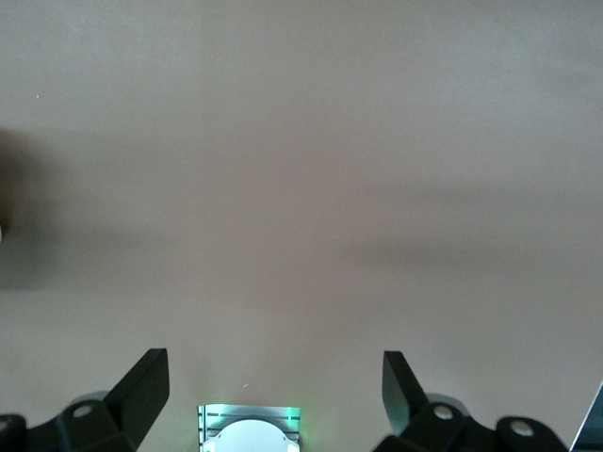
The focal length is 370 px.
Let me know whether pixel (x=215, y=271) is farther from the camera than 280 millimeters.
yes
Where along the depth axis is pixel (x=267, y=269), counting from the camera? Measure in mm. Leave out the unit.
592
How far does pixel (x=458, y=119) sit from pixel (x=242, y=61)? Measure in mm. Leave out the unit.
312
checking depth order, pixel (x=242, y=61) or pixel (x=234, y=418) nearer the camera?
pixel (x=242, y=61)
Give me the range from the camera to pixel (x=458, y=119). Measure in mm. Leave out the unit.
519
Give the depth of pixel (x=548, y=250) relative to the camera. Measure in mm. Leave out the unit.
594
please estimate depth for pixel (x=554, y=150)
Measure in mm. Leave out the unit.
538
